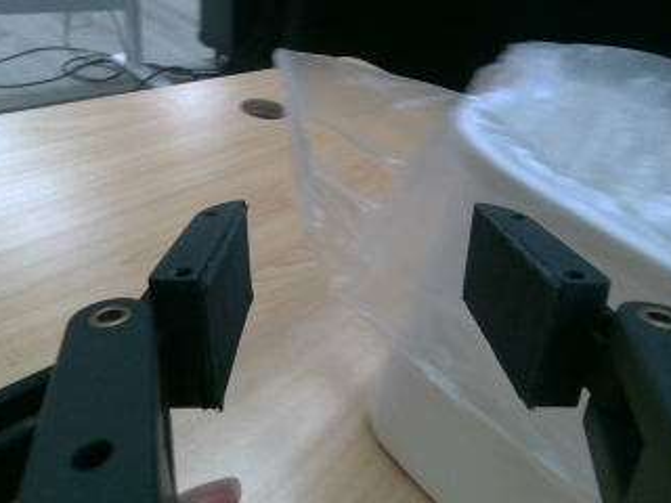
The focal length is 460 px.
The distance between the camera and the bin seen at [477, 441] comes out to 0.17 metres.
From the viewpoint of this photo, the surface at [214, 120] is 0.43 metres away.
Of the surface at [437, 403] and the surface at [240, 84], the one farther from the camera is the surface at [240, 84].
Of the two, the surface at [158, 382] and the surface at [181, 244], the one nearest the camera is the surface at [158, 382].
